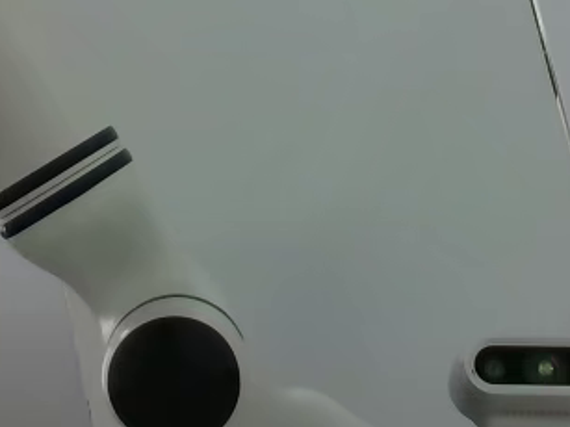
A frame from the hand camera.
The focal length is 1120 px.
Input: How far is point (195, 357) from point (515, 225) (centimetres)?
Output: 36.3 centimetres
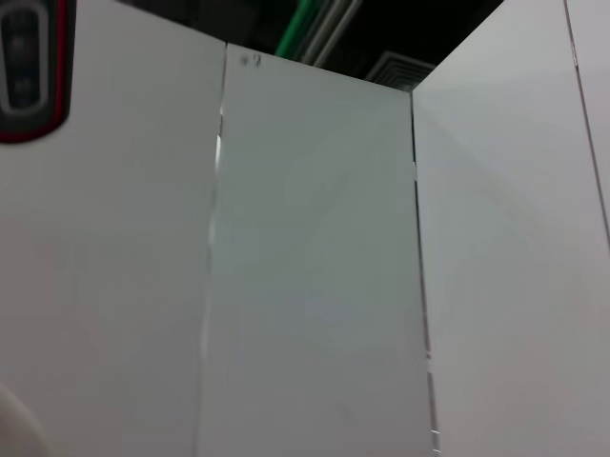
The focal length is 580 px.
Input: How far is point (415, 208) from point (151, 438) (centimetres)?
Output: 61.4 centimetres
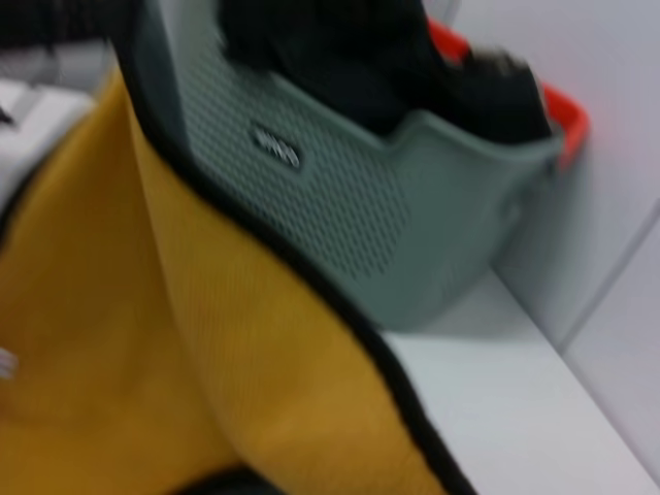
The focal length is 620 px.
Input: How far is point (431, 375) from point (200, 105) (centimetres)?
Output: 31.6 centimetres
